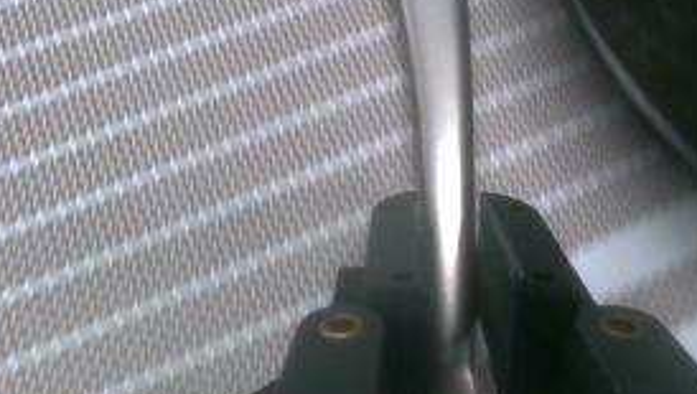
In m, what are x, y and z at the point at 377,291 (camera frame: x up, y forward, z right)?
(-0.012, 0.073, 0.004)

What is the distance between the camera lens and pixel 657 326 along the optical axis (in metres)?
0.066

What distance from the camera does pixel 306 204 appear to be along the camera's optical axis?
115 mm

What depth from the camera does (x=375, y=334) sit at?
67 millimetres

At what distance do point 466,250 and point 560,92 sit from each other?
0.164ft

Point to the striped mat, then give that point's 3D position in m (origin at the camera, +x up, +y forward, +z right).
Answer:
(138, 130), at (0.014, 0.120, -0.043)

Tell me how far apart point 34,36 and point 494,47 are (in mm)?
101

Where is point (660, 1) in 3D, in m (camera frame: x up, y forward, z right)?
(0.041, 0.109, 0.064)

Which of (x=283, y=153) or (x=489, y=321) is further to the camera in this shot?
(x=283, y=153)

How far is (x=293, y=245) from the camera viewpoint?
0.369 feet

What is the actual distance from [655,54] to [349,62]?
6.2 centimetres

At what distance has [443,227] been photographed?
0.094m

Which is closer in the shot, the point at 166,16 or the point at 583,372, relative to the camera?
the point at 583,372

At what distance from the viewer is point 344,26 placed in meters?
0.125

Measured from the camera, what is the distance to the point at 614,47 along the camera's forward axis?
9.7 centimetres

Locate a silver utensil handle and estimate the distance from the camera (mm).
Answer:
[433, 77], 106 mm

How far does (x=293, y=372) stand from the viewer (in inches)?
2.45

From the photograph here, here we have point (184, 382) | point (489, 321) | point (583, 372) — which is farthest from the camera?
point (184, 382)
